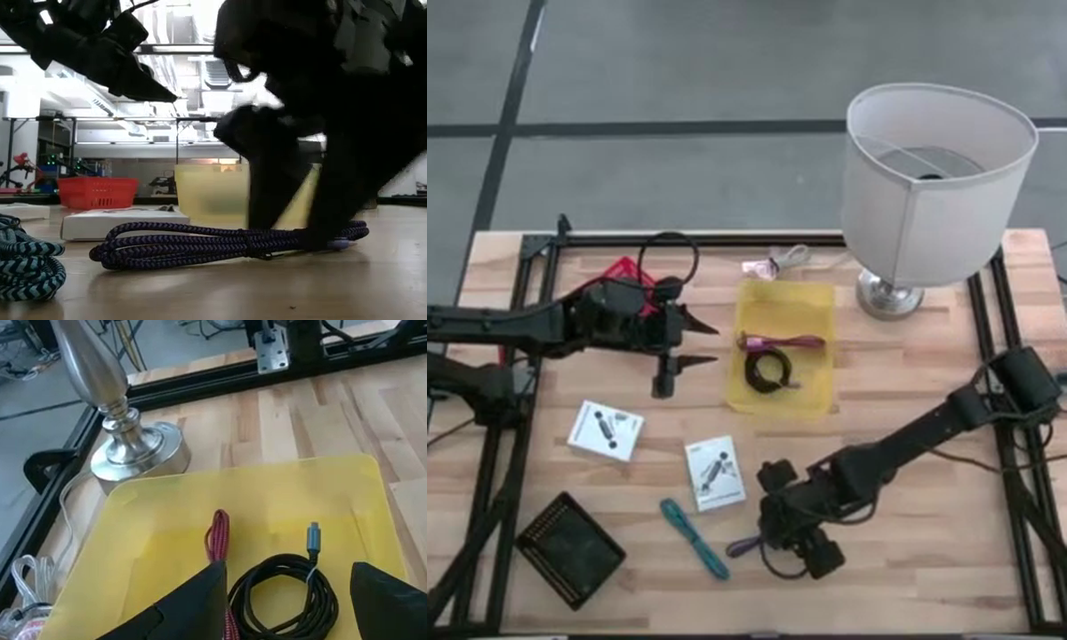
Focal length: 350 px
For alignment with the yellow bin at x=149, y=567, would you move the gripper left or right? left
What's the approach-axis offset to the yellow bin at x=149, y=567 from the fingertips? roughly 9.4 inches
